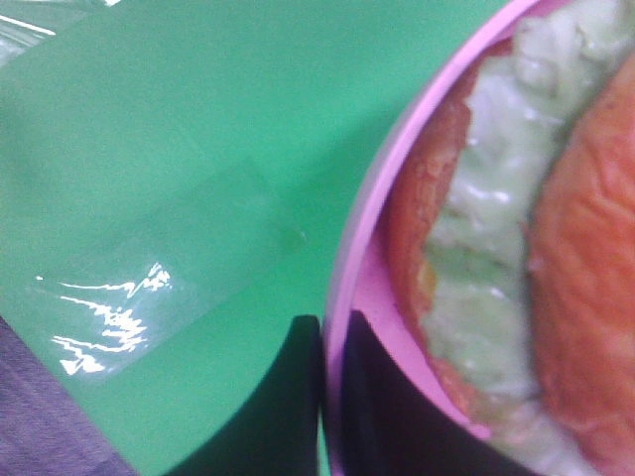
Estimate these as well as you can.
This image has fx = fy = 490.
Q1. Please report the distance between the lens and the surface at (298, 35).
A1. 248mm.

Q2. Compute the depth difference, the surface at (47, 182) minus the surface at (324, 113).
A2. -48mm.

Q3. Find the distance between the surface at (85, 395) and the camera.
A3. 234mm.

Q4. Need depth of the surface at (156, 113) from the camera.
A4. 227mm.

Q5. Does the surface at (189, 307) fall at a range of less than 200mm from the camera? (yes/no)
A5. No.

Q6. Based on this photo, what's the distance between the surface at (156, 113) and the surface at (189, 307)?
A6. 95mm.

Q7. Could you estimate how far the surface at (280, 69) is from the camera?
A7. 247mm.

